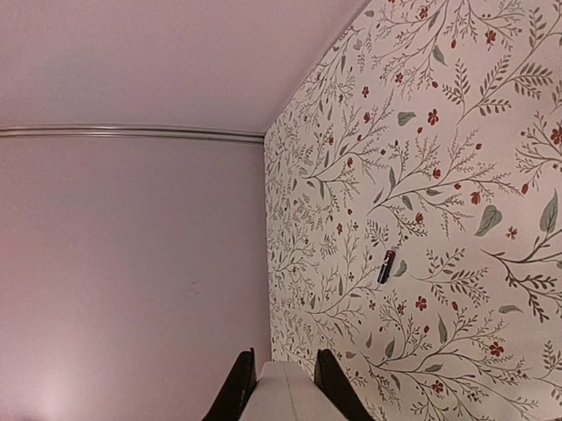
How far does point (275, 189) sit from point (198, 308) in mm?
389

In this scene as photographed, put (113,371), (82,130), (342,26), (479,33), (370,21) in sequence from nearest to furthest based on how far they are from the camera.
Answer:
(479,33), (370,21), (342,26), (113,371), (82,130)

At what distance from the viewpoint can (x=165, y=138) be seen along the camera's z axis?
0.84 metres

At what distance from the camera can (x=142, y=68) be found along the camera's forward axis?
549mm

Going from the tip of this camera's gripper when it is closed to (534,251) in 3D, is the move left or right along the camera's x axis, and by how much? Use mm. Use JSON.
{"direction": "right", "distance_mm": 194}

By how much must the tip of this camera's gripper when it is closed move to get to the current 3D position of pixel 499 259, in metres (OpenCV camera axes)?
(0.182, -0.010, 0.113)

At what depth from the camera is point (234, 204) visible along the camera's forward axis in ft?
2.86

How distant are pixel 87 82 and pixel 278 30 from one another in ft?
1.49

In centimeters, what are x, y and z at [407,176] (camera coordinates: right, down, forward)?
(14.4, -3.7, 32.2)

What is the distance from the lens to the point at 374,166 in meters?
0.38

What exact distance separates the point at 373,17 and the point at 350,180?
0.25m

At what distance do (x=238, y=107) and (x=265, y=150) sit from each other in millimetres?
167

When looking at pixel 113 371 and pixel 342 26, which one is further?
pixel 113 371

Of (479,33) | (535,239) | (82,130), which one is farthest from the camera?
(82,130)

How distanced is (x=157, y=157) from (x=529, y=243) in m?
0.87

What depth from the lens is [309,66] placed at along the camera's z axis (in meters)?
0.59

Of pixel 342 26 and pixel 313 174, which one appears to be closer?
pixel 342 26

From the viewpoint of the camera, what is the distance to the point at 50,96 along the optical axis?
57.0 cm

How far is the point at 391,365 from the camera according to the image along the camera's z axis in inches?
12.85

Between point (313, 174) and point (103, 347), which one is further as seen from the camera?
point (103, 347)

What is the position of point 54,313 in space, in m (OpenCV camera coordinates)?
(-0.633, 0.290, 0.630)

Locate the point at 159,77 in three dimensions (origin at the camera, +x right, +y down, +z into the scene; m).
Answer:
(-0.275, -0.295, 0.590)

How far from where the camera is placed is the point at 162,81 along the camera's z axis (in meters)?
0.60

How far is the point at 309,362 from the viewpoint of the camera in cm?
54.8

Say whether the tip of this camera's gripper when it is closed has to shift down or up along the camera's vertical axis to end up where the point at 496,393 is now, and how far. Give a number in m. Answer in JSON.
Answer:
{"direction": "down", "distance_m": 0.110}

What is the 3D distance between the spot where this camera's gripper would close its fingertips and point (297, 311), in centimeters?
54.8

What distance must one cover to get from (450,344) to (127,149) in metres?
0.89
